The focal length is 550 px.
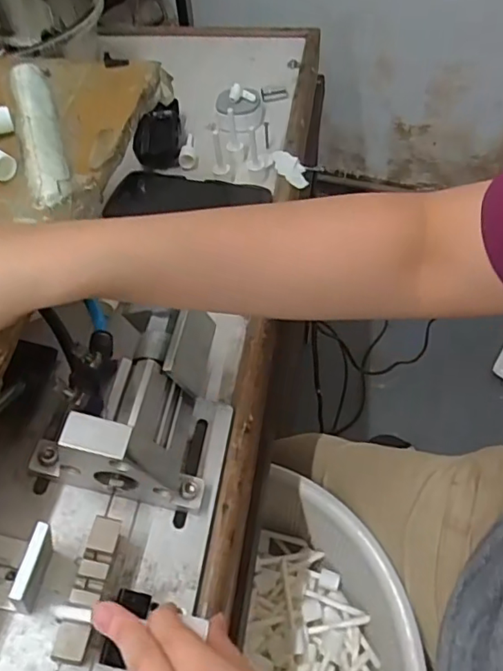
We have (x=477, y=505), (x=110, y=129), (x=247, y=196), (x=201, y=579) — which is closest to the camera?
(x=201, y=579)

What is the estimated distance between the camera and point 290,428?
96.2 cm

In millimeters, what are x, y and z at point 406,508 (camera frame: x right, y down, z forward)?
(149, 165, 532)

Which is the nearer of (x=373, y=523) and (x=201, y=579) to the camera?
(x=201, y=579)

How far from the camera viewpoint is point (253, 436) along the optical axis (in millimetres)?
412

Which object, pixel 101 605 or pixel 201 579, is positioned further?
pixel 201 579

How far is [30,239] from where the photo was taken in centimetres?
25.1

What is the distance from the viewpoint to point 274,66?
76.9cm

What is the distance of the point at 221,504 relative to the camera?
1.237 feet

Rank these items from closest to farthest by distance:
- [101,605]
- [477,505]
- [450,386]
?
[101,605], [477,505], [450,386]

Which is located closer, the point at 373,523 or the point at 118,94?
the point at 118,94

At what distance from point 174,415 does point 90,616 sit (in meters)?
0.119

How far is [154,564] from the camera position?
1.132 feet

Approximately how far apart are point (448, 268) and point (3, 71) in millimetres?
390

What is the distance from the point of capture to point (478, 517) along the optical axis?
1.588ft

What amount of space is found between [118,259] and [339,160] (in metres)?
1.493

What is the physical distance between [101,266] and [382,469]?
43.2cm

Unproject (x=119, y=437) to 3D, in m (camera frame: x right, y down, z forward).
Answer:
(-0.074, 0.057, 0.309)

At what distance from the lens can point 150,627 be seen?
0.900 feet

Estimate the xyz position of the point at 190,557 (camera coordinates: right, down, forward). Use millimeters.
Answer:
(-38, 140, 353)

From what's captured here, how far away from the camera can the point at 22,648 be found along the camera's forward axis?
305 mm

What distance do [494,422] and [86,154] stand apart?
3.739 ft

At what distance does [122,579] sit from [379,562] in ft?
0.901
